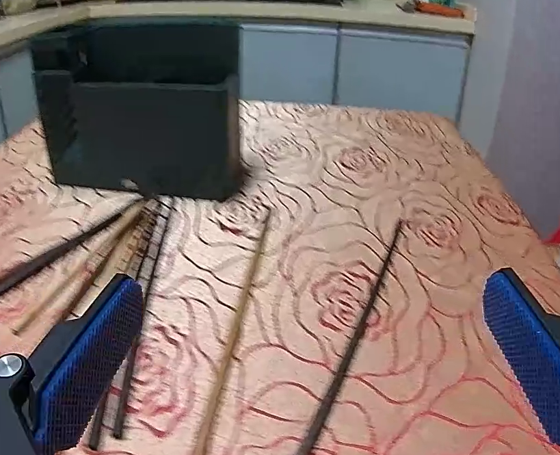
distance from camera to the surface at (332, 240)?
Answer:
0.36 m
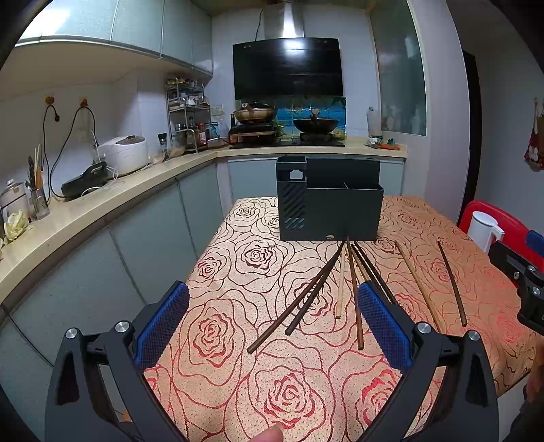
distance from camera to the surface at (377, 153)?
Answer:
1.08 m
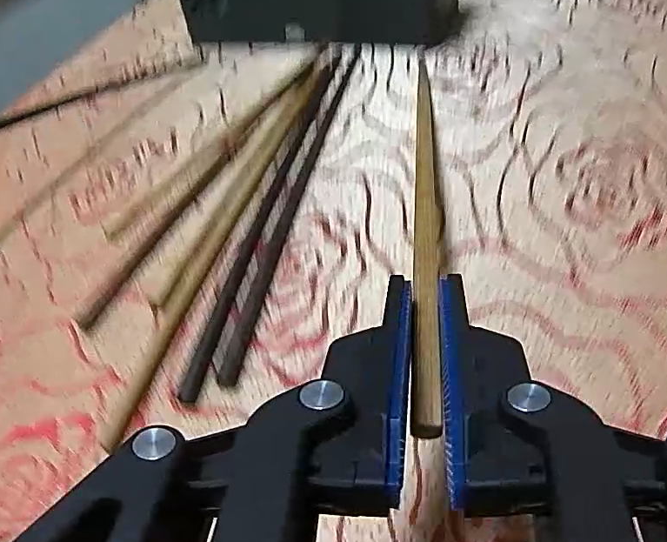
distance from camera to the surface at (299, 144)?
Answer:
0.27 m
